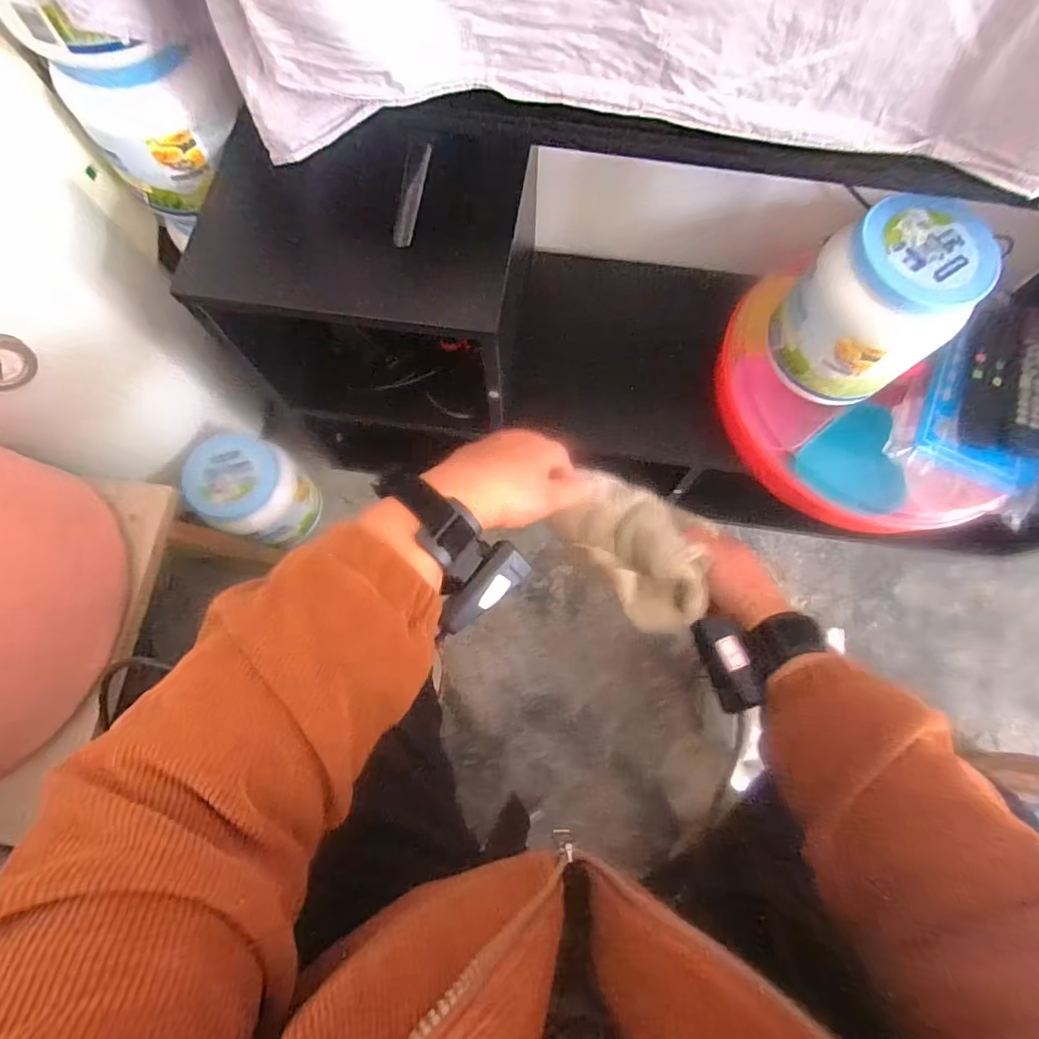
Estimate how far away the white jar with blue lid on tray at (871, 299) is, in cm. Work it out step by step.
Edge pixels: (781, 380), (990, 227)
Real size ~ 25.6 cm
Size in the image = sqrt((990 - 781)**2 + (380 - 227)**2) = 259 px
Focal length ~ 520 px
Distance = focal length * real size / size in the image = 520 * 25.6 / 259 = 51.4 cm
